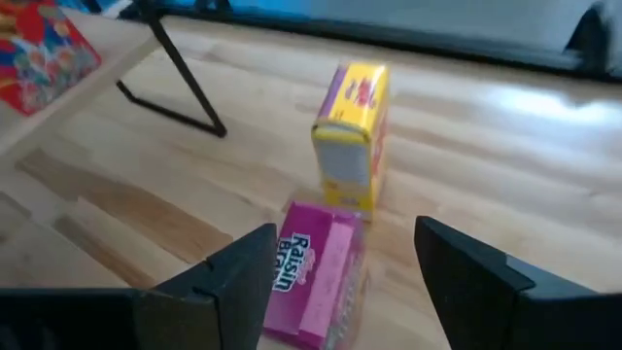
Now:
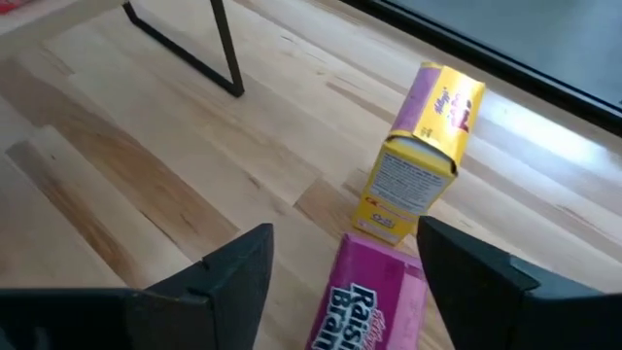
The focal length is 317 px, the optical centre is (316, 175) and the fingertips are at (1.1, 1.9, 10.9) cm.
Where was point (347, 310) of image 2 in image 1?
[288, 252]
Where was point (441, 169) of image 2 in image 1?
[358, 140]
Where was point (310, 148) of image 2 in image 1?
[289, 162]
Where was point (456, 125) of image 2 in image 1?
[364, 104]
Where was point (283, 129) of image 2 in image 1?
[265, 153]
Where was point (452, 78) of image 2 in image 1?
[359, 69]
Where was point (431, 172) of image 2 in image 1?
[353, 145]
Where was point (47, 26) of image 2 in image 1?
[56, 119]
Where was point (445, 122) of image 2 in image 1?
[354, 103]
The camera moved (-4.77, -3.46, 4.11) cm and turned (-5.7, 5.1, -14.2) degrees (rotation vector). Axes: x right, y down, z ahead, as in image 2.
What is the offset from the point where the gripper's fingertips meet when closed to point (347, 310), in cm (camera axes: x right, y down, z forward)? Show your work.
Same point in image 1: (288, 252)
Lens distortion: small
Without the rotation = (288, 252) rotated by (5.7, -5.1, 14.2) degrees = (246, 208)
Disparity in y = 208 - 310 = -102 px
Pixels from centre = 208 - 175 = 33 px
Depth = (focal length × move down - pixels from centre × move ahead) / disparity = (317 × (-3.46) - 33 × 4.11) / (-102) = (-1096.82 - 135.63) / (-102) = -1232.45 / (-102) = 12.1 cm
Right of the camera = (x - centre x) × depth / focal length = (347 - 316) × 12.1 / 317 = 1.2 cm
Down from the camera = (y - centre y) × depth / focal length = (310 - 175) × 12.1 / 317 = 5.2 cm
Offset = (right, down, depth) - fingertips = (1.2, 5.2, 12.1) - (1.1, 1.9, 10.9) = (0.1, 3.3, 1.2) cm
Between the fingers? no
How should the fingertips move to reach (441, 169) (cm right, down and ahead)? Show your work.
Same point in image 1: (358, 140)
Lens distortion: small
Without the rotation = (358, 140) rotated by (5.7, -5.1, 14.2) degrees = (341, 116)
Disparity in x = 341 - 441 = -100 px
Pixels from centre = 341 - 316 = 25 px
Depth = (focal length × move right - pixels from centre × move ahead) / disparity = (317 × (-4.77) - 25 × 4.11) / (-100) = (-1512.09 - 102.75) / (-100) = -1614.84 / (-100) = 16.1 cm
Right of the camera = (x - centre x) × depth / focal length = (441 - 316) × 16.1 / 317 = 6.3 cm
Down from the camera = (y - centre y) × depth / focal length = (169 - 175) × 16.1 / 317 = -0.3 cm
Offset = (right, down, depth) - fingertips = (6.3, -0.3, 16.1) - (1.1, 1.9, 10.9) = (5.2, -2.2, 5.2) cm
Between the fingers? no
